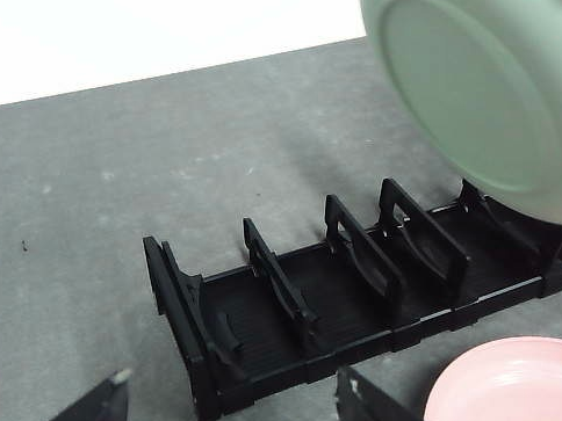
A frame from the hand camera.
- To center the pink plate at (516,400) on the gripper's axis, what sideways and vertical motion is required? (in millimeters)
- It's 194 mm to the right and 150 mm down in the gripper's frame.
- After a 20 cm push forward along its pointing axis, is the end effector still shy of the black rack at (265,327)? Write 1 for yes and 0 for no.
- 1
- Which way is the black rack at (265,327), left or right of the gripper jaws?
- From what I can see, right.
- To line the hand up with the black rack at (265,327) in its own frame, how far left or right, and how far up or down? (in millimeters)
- The sideways and vertical offset from the gripper's axis to the black rack at (265,327) is 24 mm to the right and 127 mm down.
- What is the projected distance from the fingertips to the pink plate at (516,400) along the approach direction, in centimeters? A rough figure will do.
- 20 cm from the fingertips.
